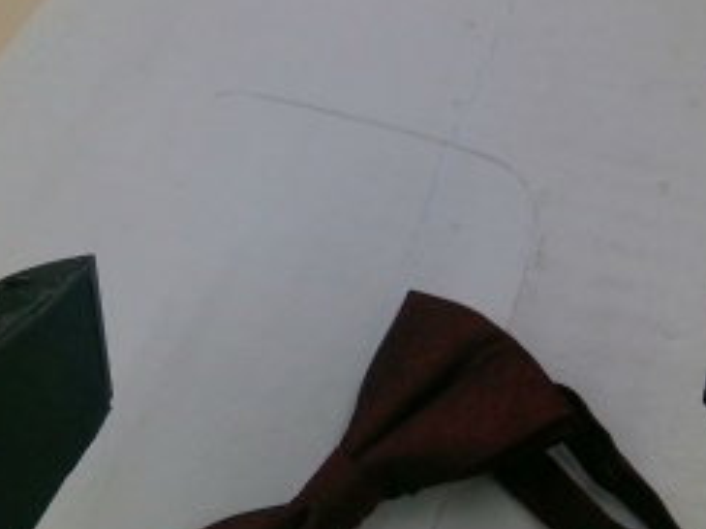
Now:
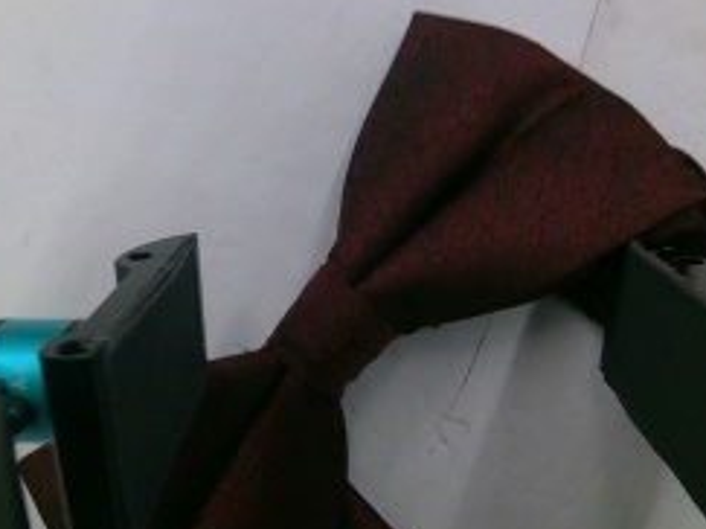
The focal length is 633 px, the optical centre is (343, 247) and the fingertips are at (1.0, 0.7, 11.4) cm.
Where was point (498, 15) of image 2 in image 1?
[458, 291]
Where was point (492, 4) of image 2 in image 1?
[455, 282]
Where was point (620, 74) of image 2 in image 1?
[535, 330]
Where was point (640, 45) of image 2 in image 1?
[547, 312]
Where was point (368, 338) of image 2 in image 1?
[362, 495]
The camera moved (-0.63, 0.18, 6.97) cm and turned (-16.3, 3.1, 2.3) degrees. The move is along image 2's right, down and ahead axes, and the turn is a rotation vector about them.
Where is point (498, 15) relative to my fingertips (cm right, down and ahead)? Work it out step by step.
Same point in image 1: (458, 291)
Lens distortion: small
Without the rotation = (458, 291) rotated by (16.3, -3.1, -2.3) degrees = (423, 105)
Disparity in y = 105 - 15 = 90 px
Pixels from centre = 105 - 247 = -142 px
Depth = (focal length × move down - pixels from centre × move ahead) / disparity = (633 × 0.18 - (-142) × 6.97) / 90 = (113.94 - (-989.74)) / 90 = 1103.68 / 90 = 12.3 cm
Right of the camera = (x - centre x) × depth / focal length = (498 - 343) × 12.3 / 633 = 3.0 cm
Down from the camera = (y - centre y) × depth / focal length = (15 - 247) × 12.3 / 633 = -4.5 cm
From the fingertips = (right, down, depth) - fingertips = (3.0, -4.5, 12.3) - (1.0, 0.7, 11.4) = (2.0, -5.2, 0.9) cm
Between the fingers? no
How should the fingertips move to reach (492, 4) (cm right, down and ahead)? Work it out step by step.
Same point in image 1: (455, 282)
Lens distortion: small
Without the rotation = (455, 282) rotated by (16.3, -3.1, -2.3) degrees = (420, 96)
Disparity in y = 96 - 4 = 92 px
Pixels from centre = 96 - 247 = -151 px
Depth = (focal length × move down - pixels from centre × move ahead) / disparity = (633 × 0.18 - (-151) × 6.97) / 92 = (113.94 - (-1052.47)) / 92 = 1166.41 / 92 = 12.7 cm
Right of the camera = (x - centre x) × depth / focal length = (492 - 343) × 12.7 / 633 = 3.0 cm
Down from the camera = (y - centre y) × depth / focal length = (4 - 247) × 12.7 / 633 = -4.9 cm
From the fingertips = (right, down, depth) - fingertips = (3.0, -4.9, 12.7) - (1.0, 0.7, 11.4) = (2.0, -5.6, 1.3) cm
Between the fingers? no
